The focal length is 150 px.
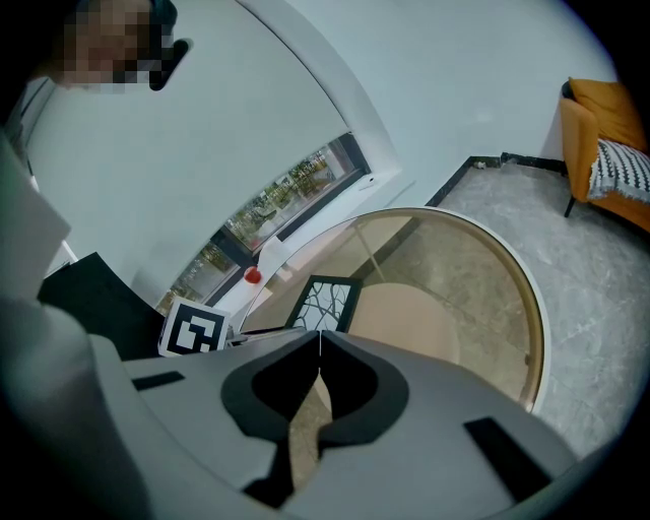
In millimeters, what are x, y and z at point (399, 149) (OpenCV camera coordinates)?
(361, -518, 591)

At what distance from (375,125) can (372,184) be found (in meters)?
0.282

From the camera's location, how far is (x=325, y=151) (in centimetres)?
90.8

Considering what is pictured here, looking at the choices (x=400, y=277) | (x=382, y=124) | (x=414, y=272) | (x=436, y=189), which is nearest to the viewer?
(x=414, y=272)

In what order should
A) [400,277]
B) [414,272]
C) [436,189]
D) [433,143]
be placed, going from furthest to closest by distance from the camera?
[436,189], [433,143], [400,277], [414,272]

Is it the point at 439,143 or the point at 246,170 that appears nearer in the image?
the point at 246,170

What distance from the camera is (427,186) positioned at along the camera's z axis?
740 millimetres

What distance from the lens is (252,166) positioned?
0.574m

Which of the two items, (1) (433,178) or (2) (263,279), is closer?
(2) (263,279)

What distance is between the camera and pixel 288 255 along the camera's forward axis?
66.1cm

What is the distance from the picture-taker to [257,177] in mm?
601

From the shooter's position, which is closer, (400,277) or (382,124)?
(400,277)

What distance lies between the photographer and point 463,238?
225 mm

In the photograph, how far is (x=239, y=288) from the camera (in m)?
0.747

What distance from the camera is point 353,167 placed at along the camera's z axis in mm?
886

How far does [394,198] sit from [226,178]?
77.3 cm

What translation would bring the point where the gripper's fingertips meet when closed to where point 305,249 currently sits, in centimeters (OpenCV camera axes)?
(-5.1, -8.6, 38.6)

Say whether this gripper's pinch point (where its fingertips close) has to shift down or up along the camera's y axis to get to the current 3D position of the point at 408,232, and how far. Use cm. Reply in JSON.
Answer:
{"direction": "up", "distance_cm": 12.3}

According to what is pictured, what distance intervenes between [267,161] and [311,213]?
13.95 inches

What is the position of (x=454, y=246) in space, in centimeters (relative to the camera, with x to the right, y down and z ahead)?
(26.7, -2.7, 25.6)

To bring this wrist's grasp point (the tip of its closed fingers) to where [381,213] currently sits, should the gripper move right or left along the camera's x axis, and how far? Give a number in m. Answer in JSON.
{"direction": "right", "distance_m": 0.162}

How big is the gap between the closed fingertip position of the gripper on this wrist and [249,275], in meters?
0.635

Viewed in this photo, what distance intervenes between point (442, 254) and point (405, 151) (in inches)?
24.10

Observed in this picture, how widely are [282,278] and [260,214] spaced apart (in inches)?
22.76

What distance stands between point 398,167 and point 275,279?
75.4 cm

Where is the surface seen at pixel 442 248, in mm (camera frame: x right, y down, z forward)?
(264, -25, 291)

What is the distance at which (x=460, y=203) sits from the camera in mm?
744
